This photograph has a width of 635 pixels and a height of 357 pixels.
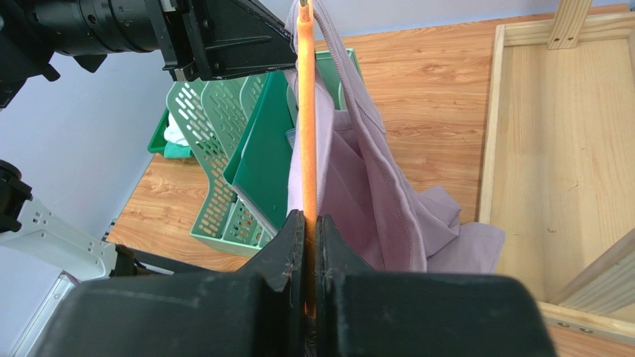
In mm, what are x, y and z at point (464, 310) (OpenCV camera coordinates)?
(15, 13, 32)

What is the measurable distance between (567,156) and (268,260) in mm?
627

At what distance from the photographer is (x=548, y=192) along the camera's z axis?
0.511m

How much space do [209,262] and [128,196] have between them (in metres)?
0.444

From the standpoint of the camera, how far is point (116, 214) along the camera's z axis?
92.2 cm

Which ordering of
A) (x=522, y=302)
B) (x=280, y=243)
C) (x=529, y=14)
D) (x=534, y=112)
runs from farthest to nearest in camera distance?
1. (x=529, y=14)
2. (x=534, y=112)
3. (x=280, y=243)
4. (x=522, y=302)

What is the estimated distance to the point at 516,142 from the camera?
574 mm

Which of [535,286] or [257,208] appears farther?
[535,286]

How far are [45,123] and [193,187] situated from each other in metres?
0.368

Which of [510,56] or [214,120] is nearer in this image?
[214,120]

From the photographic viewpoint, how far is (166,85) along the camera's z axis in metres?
1.048

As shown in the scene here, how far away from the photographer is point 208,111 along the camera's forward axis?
53.1 cm

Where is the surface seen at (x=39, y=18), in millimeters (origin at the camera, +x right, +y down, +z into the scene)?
(-200, -116, 231)

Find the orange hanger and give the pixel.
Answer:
(307, 112)

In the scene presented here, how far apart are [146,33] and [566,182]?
61.0 centimetres

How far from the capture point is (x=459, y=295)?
0.033 meters

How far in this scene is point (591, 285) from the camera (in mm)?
310

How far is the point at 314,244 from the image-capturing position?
9.7cm
